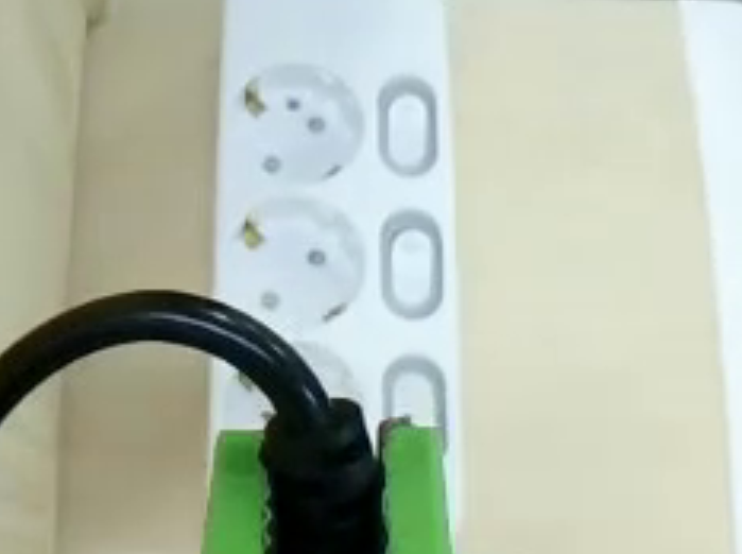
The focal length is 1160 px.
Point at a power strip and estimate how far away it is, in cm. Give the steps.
Pixel: (335, 249)
Endpoints: (213, 251), (452, 243)
Size in the image = √((452 - 213)² + (251 - 243)²) = 239 px
Real size ≈ 6.8 cm
Depth = focal length · real size / size in the image = 1160 · 6.8 / 239 = 33.0 cm
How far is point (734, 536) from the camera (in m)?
0.338
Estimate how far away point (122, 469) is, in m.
0.339
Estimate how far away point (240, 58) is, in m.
0.349
